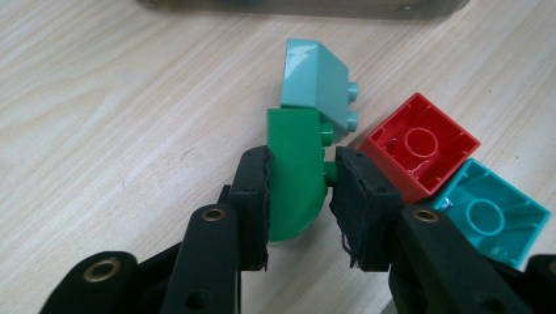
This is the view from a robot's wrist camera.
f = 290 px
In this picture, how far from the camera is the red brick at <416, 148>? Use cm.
around 11.5 centimetres

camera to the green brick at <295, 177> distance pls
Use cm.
around 8.9 centimetres

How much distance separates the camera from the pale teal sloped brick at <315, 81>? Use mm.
around 112 millimetres

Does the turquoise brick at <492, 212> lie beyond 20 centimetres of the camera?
no

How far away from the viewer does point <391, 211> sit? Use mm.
around 73 millimetres

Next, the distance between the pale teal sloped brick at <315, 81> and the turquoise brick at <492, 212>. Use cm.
around 8.1 centimetres

